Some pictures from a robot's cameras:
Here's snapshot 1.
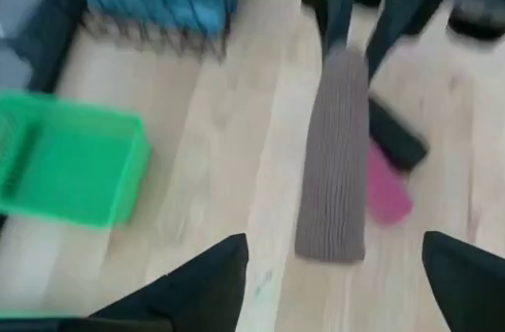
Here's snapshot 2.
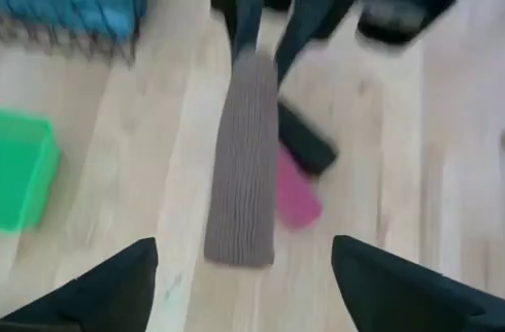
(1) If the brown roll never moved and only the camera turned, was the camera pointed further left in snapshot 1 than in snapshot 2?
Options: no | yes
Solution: yes
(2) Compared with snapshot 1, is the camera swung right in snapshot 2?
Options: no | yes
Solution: yes
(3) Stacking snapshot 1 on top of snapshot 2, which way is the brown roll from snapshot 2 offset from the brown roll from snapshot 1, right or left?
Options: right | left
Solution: left
